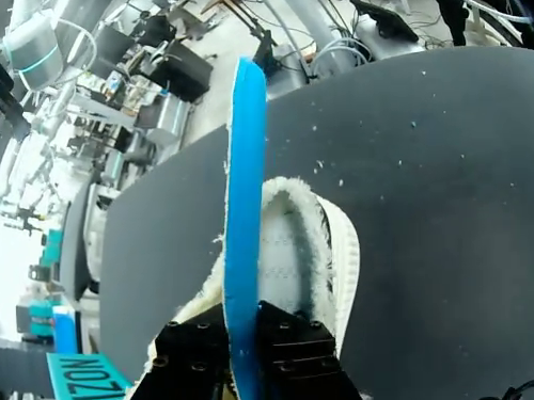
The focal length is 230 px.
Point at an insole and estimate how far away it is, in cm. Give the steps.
Location: (246, 175)
Opposite edges: (225, 254), (258, 254)
Size in pixels = 258 - 225 = 33 px
True size: about 1.3 cm
Distance from the camera = focal length * true size / size in pixels = 230 * 1.3 / 33 = 9.1 cm
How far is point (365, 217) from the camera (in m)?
0.141
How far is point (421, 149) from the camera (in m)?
0.119
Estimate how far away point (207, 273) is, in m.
0.228
